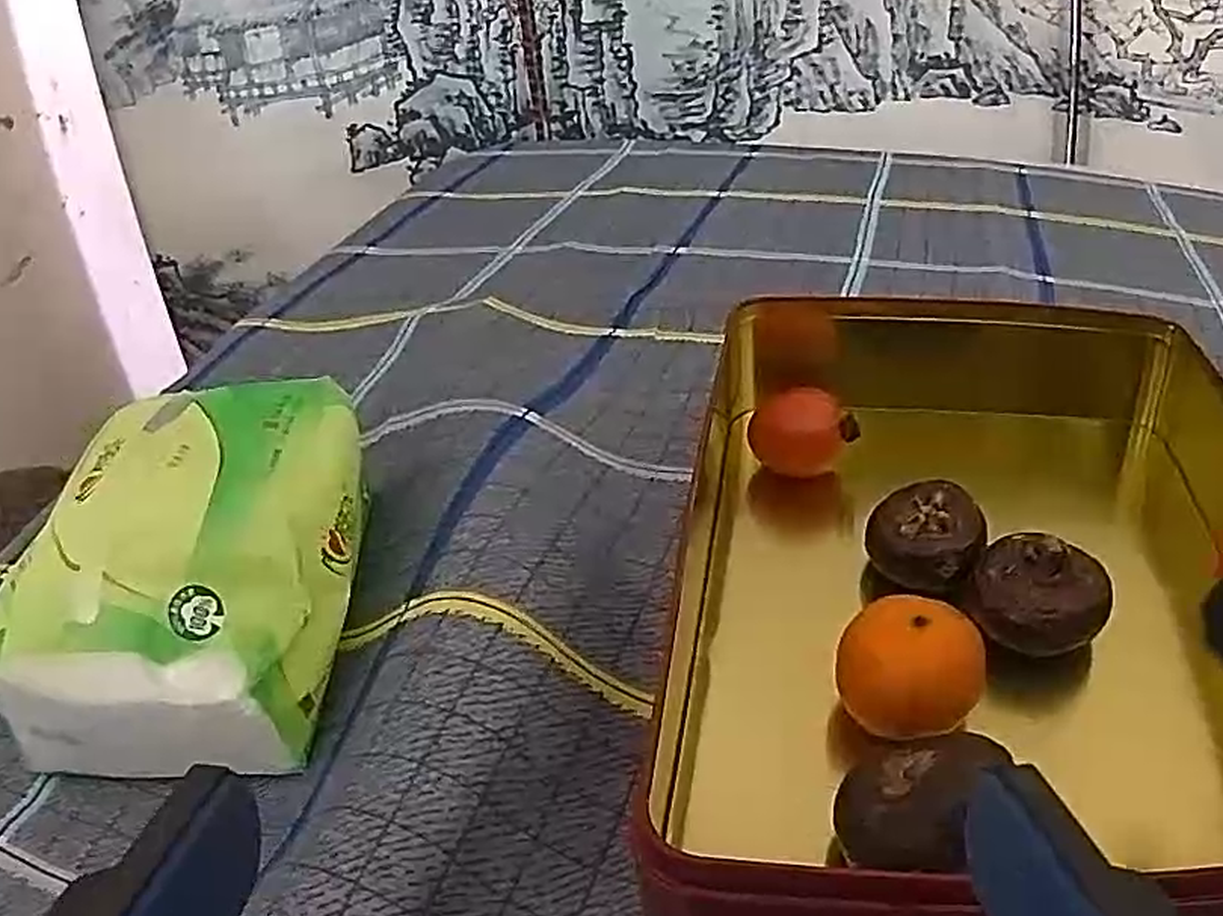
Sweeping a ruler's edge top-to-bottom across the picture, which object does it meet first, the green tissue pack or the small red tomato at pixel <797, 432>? The small red tomato.
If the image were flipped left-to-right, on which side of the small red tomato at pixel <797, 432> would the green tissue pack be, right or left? Right.
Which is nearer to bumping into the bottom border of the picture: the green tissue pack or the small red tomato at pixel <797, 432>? The green tissue pack.
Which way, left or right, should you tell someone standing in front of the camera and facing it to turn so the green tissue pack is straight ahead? Right.
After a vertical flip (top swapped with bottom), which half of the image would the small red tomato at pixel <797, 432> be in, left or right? Right.
